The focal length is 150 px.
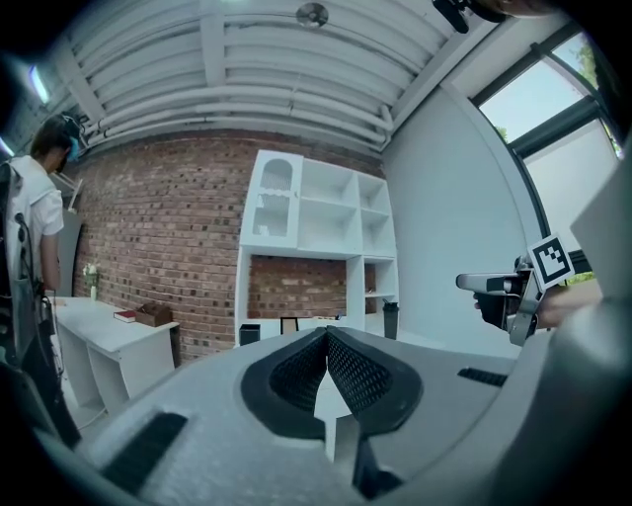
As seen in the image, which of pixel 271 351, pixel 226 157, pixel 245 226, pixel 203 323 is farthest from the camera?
pixel 226 157

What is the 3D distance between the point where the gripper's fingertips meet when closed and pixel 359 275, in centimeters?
83.4

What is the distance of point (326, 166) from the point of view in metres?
0.965

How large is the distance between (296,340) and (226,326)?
108.2 centimetres

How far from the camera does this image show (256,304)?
944 millimetres

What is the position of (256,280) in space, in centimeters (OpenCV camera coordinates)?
(-43.7, 19.0, 97.5)

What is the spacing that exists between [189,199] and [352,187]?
127.5 centimetres

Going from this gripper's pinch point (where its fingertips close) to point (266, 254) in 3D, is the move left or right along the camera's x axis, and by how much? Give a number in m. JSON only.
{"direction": "left", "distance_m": 0.360}

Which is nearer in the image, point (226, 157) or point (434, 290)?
point (434, 290)

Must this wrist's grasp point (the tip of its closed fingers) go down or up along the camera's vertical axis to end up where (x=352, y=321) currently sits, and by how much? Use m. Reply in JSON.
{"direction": "down", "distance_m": 0.411}

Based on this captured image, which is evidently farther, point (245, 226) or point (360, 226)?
point (360, 226)

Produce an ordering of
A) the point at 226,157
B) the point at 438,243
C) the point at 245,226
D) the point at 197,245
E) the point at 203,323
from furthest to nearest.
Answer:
the point at 226,157, the point at 438,243, the point at 197,245, the point at 203,323, the point at 245,226

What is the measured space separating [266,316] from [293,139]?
5.331 ft

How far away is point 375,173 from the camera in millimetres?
1510

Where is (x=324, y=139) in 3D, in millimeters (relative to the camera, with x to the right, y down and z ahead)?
(50, -1224, 1397)

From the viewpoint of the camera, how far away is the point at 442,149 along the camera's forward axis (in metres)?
0.861

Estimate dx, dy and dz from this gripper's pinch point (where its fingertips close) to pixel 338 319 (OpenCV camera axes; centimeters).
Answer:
(11.1, 38.3, 80.8)

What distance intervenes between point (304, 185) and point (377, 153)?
119.7 centimetres

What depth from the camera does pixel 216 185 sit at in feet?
3.287

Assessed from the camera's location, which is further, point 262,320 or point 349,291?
point 349,291

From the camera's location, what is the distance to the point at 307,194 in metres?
1.109

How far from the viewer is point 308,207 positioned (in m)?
0.950

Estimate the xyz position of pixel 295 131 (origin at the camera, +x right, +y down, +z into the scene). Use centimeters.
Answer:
(-24.8, -124.9, 129.0)

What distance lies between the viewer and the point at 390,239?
3.342 feet

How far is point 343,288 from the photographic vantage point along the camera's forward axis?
114.0 cm

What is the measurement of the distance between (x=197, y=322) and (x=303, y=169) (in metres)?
1.309

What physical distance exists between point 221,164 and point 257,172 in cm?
60.4
